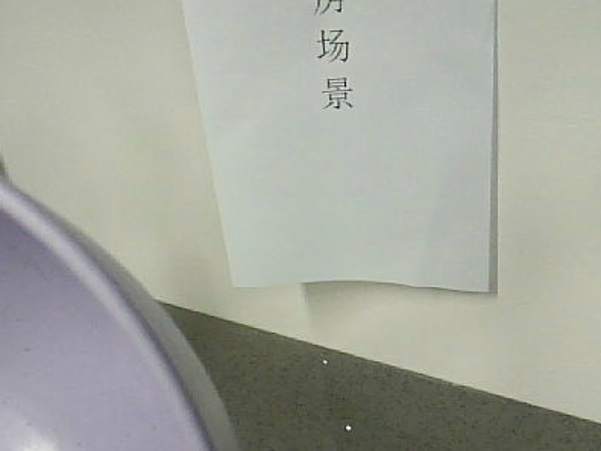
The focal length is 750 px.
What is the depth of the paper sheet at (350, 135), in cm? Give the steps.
True span ≈ 20.7 cm
Opposite edges: (207, 135), (492, 135)
Span in pixels = 492 − 207 = 285 px
Distance = focal length × true span / span in pixels = 750 × 20.7 / 285 = 54.5 cm
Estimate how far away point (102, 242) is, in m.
0.874
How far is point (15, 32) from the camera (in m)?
0.749
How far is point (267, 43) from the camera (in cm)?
52.2
